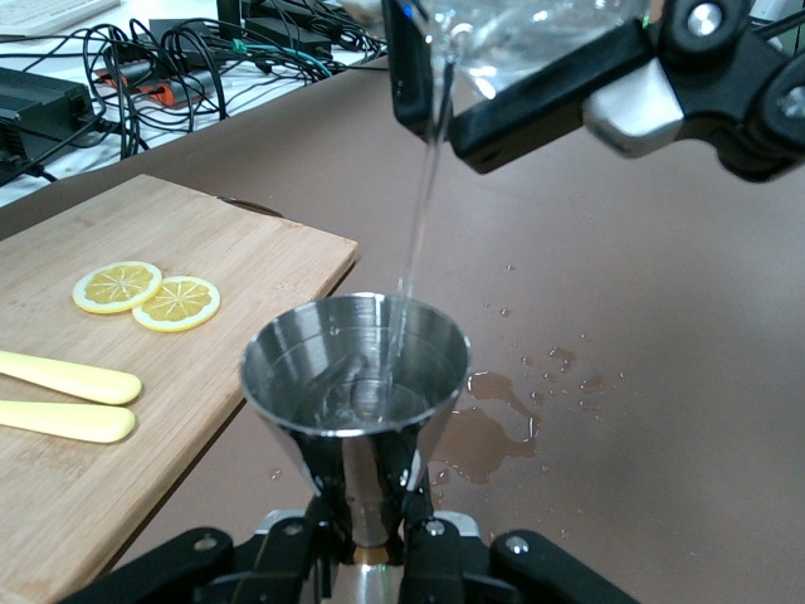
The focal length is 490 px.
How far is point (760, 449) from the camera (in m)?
0.369
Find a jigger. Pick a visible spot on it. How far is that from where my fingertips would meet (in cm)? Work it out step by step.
Where the fingertips would meet: at (376, 491), depth: about 16.4 cm
Jigger: at (365, 415), depth: about 12.9 cm
Forward = object depth - fingertip depth = 12.9 - 16.4 = -3.5 cm
Right of the fingertips: about -0.1 cm
Down from the fingertips: about -3.4 cm
Total distance = sqrt(forward^2 + right^2 + down^2) = sqrt((-3.5)^2 + (-0.1)^2 + (-3.4)^2) = 4.9 cm
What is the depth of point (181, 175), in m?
0.532
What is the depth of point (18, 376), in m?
0.280
